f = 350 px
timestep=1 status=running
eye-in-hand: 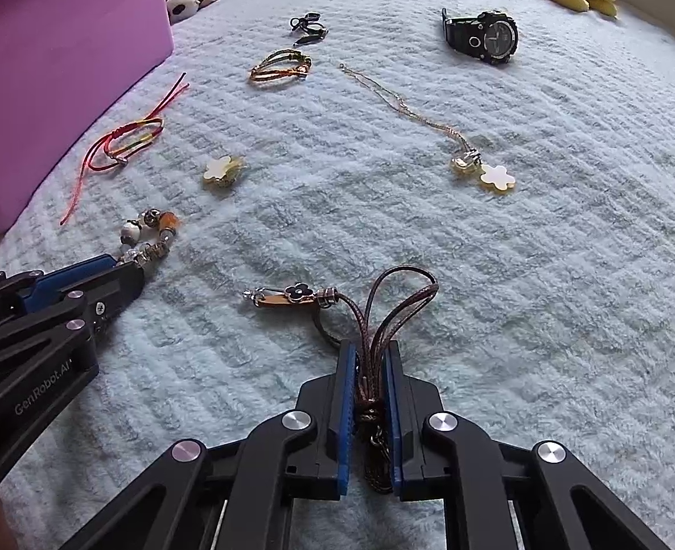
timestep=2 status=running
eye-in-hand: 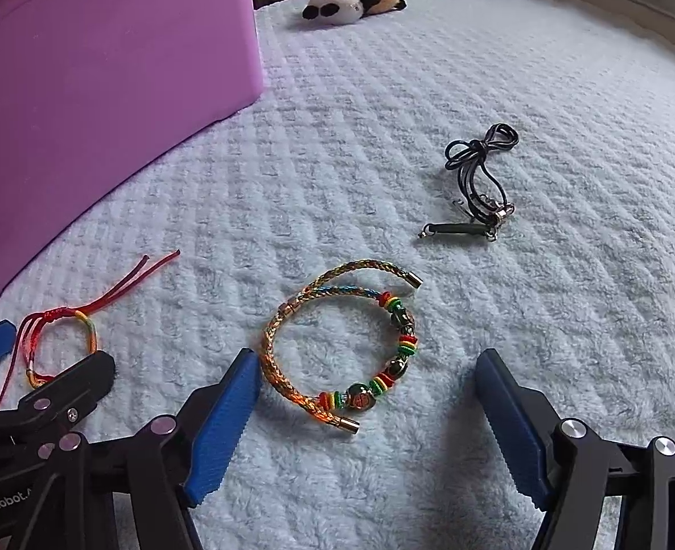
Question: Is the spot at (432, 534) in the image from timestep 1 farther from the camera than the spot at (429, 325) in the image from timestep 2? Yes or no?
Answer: no

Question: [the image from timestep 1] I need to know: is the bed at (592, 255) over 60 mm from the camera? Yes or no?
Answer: yes

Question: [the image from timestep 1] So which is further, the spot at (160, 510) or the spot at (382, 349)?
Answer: the spot at (382, 349)

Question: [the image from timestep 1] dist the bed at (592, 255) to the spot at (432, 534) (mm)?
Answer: about 139 mm

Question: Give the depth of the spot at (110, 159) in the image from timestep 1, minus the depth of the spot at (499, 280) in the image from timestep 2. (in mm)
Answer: 90 mm

